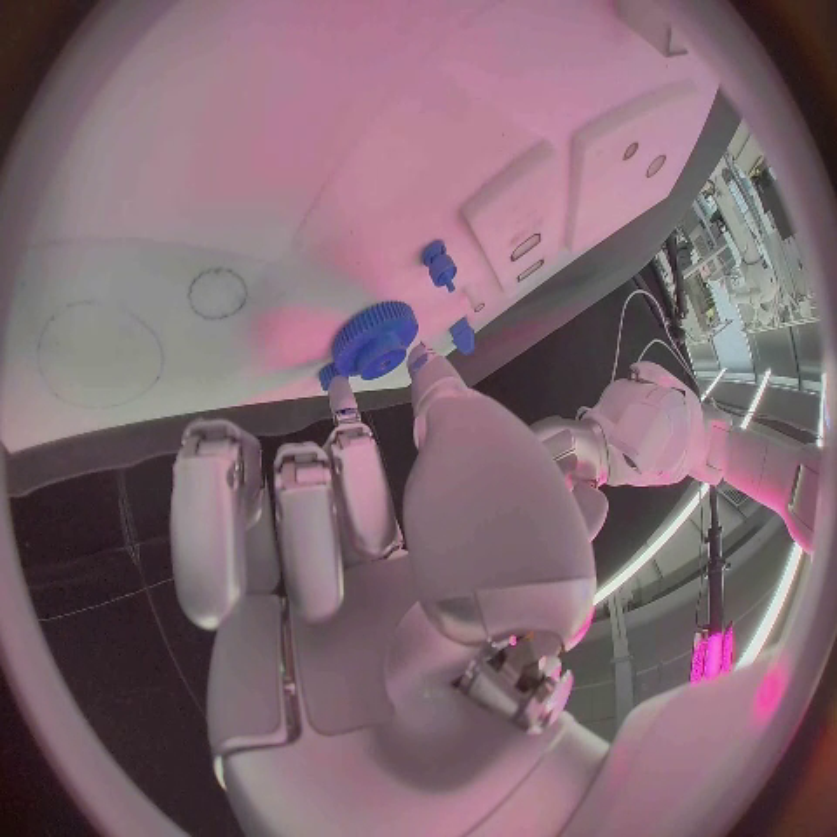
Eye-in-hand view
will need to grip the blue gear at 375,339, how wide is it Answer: About 6 cm.
